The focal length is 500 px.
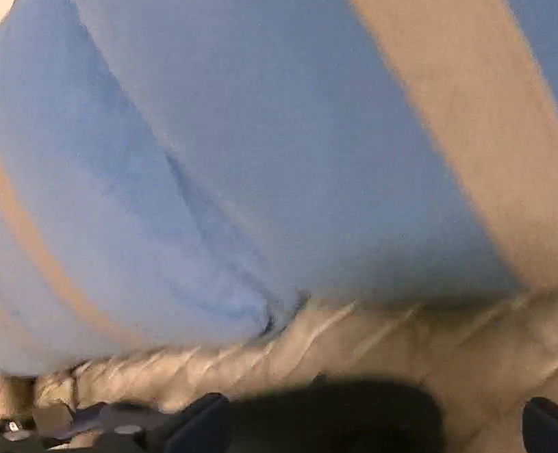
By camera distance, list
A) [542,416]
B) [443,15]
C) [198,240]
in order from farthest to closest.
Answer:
[198,240]
[443,15]
[542,416]

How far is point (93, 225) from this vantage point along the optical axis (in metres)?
0.350

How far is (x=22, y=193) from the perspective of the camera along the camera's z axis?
380 mm

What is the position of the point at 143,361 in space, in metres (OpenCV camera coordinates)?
(-0.140, 0.131, 0.489)

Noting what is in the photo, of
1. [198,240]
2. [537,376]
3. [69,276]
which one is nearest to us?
[537,376]

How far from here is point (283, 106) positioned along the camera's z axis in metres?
0.196

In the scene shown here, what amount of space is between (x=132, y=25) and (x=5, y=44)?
7.26 inches

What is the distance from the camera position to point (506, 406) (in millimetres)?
196

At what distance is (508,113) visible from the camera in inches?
5.59

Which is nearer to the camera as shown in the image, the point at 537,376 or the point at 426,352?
the point at 537,376

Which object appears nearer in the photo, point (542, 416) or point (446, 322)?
point (542, 416)

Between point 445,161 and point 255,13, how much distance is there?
0.286 feet

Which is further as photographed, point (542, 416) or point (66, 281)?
point (66, 281)

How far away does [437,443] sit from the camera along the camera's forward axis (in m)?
0.210

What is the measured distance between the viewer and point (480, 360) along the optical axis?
8.61 inches

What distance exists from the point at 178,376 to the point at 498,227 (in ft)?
1.119

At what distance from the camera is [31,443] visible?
0.084m

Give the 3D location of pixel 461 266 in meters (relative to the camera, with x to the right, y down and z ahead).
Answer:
(0.074, 0.016, 0.199)

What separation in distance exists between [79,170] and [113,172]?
34 mm

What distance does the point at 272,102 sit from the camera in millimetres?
199

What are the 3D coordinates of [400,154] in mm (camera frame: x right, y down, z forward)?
(43, -26, 178)

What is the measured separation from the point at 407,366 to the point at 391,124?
13.6cm

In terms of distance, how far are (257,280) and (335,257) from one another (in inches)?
3.03
